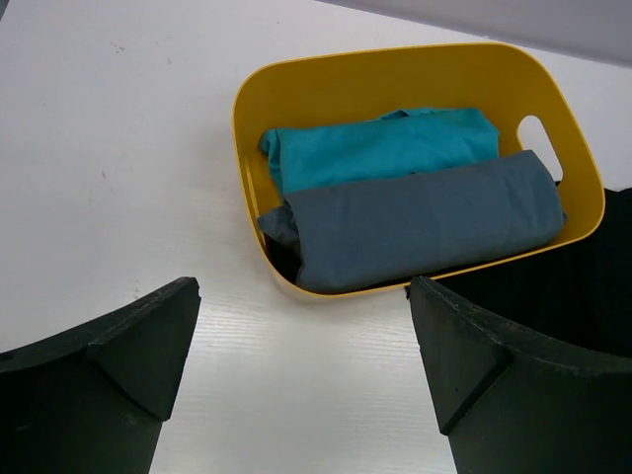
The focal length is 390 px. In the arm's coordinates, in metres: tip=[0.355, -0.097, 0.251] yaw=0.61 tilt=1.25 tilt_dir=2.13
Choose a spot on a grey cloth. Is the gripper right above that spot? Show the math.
Grey cloth: pixel (360, 234)
Spot straight below the gripper: (272, 345)
Error right in the image ≈ 0.059 m
Error up in the image ≈ 0.072 m
Image right, in the arm's axes = (cos(yaw), sin(yaw)) = (cos(0.61), sin(0.61)) = (0.820, 0.573)
Image up, in the arm's axes = (-sin(yaw), cos(yaw)) = (-0.573, 0.820)
Move = error right × image right + error up × image up = 0.059 × (0.820, 0.573) + 0.072 × (-0.573, 0.820) = (0.007, 0.093) m
New position = tip + move = (0.355, -0.097) + (0.007, 0.093) = (0.362, -0.004) m
Distance to move = √(0.007² + 0.093²) = 0.093 m
Lined up (within 0.02 m)? 0.093 ≥ 0.02, so no
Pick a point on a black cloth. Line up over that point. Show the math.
Black cloth: pixel (569, 293)
Spot straight below the gripper: (272, 345)
Error right in the image ≈ 0.324 m
Error up in the image ≈ 0.057 m
Image right, in the arm's axes = (cos(yaw), sin(yaw)) = (cos(0.61), sin(0.61)) = (0.820, 0.573)
Image up, in the arm's axes = (-sin(yaw), cos(yaw)) = (-0.573, 0.820)
Move = error right × image right + error up × image up = 0.324 × (0.820, 0.573) + 0.057 × (-0.573, 0.820) = (0.233, 0.232) m
New position = tip + move = (0.355, -0.097) + (0.233, 0.232) = (0.588, 0.135) m
Distance to move = √(0.233² + 0.232²) = 0.329 m
Lined up already (within 0.02 m)? 0.329 ≥ 0.02, so no
